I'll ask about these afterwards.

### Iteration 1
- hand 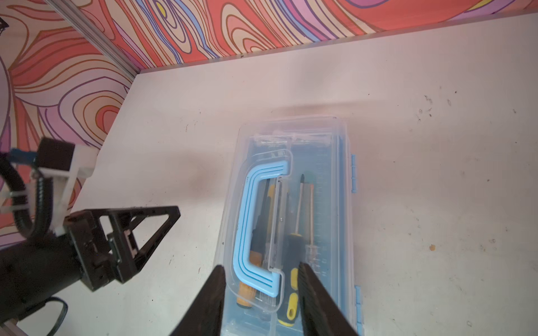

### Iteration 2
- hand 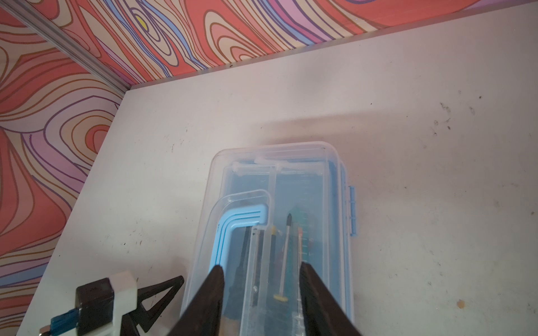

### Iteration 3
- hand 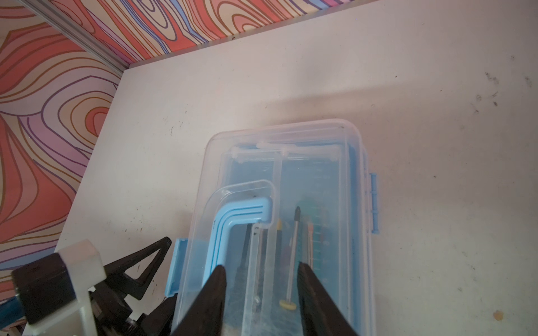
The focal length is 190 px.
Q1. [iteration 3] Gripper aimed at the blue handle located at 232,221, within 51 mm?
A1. Yes.

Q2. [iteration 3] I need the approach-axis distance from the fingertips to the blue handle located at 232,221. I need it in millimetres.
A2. 60 mm.

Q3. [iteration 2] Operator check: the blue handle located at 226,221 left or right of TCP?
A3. Left.

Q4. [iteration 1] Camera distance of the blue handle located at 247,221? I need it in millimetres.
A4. 215 mm.

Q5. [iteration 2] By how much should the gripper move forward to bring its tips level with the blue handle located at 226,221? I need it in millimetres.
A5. 84 mm.

